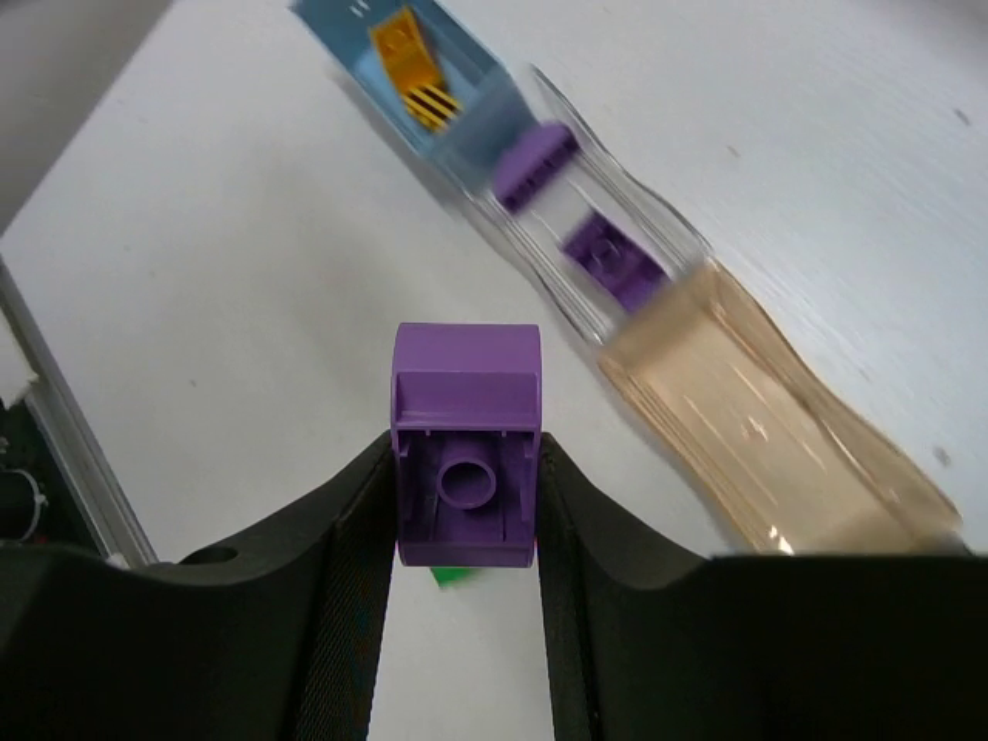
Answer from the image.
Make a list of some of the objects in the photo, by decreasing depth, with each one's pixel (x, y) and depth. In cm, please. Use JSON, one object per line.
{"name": "orange plastic block", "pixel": [399, 40], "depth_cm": 41.9}
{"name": "green plastic block", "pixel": [443, 576], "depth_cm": 38.0}
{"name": "blue plastic bin", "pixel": [494, 113], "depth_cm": 37.4}

